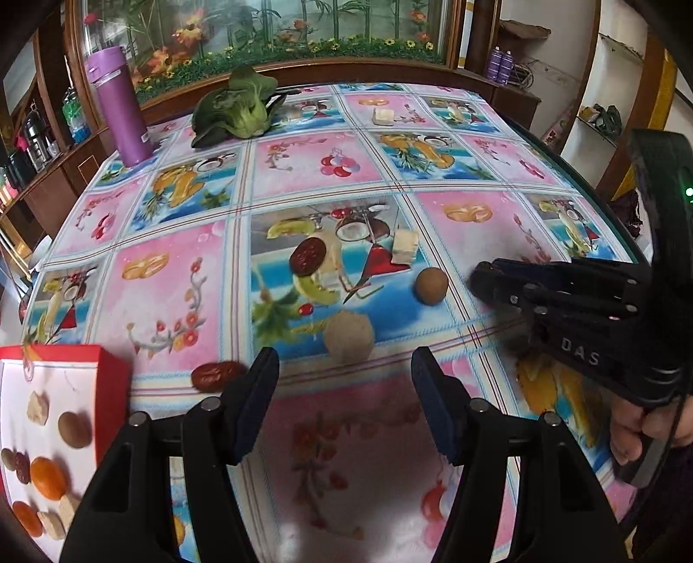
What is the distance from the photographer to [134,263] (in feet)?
0.603

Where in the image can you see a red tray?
(111, 368)

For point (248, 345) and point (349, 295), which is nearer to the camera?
point (248, 345)

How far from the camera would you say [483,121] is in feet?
1.251

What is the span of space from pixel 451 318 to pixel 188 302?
0.583ft

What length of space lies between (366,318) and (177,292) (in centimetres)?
13.8

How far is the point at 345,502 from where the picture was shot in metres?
0.099

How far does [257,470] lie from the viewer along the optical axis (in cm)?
10.7

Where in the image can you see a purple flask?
(119, 108)

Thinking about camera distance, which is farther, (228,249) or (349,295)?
(228,249)

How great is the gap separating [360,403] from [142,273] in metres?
0.199

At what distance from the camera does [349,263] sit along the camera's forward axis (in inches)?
7.25

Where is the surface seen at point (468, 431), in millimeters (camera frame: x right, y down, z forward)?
(38, 45, 66)

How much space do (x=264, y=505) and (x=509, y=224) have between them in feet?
0.940

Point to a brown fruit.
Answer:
[75,429]

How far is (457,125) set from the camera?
35.4 cm

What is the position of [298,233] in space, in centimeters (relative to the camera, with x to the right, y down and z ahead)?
(-3.5, -4.0, 19.9)

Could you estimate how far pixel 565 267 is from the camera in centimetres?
13.0

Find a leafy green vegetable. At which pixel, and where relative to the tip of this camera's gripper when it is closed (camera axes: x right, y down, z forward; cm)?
(243, 111), offset (-12.5, -25.3, 13.3)

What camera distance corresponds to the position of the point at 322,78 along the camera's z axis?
0.901m

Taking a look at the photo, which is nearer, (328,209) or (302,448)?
(302,448)
